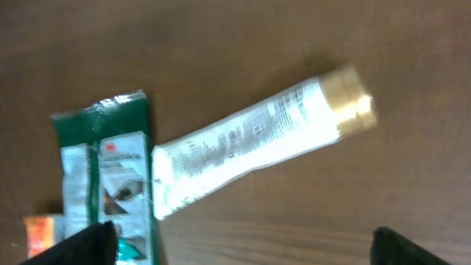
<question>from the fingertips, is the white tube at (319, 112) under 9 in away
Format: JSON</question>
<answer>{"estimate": true}</answer>
